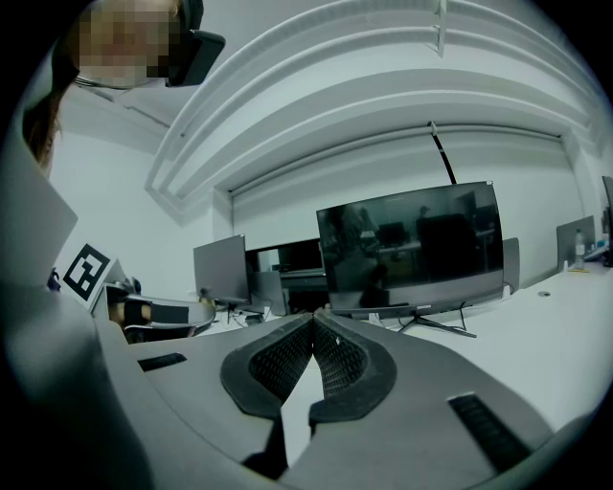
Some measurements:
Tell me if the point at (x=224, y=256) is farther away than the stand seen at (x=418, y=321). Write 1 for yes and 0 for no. 1
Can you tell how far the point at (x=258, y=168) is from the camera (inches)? approx. 39.3 inches
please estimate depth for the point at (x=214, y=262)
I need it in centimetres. approx. 77.3 centimetres
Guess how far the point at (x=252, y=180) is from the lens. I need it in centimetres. approx. 111.6 centimetres
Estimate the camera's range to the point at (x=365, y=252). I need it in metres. approx. 0.420 metres
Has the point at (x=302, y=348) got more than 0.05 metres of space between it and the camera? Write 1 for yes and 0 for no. 1
